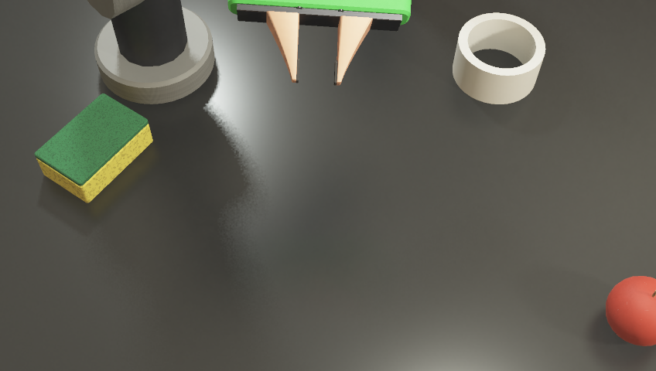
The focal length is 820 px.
Input: Depth to the sponge at (94, 147), please. In metres, please. Answer in JSON.
Output: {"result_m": 0.834}
Input: Depth to the point at (472, 39), please. In metres, please. Answer in JSON.
Output: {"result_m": 0.943}
Input: Depth to the point at (302, 22), please. In metres, please. Answer in JSON.
Output: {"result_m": 0.679}
Input: Depth to the point at (479, 85), please. In metres, please. Answer in JSON.
Output: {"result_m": 0.908}
Input: Depth to the point at (51, 29), please. In metres, please. Answer in JSON.
Output: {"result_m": 0.980}
Input: Depth to the point at (132, 232), please. In metres, please. Answer in JSON.
Output: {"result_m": 0.821}
Input: Roughly how far is the point at (479, 85) from the sponge at (94, 147) in the actual scene, in metres? Answer in JSON.
Output: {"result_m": 0.419}
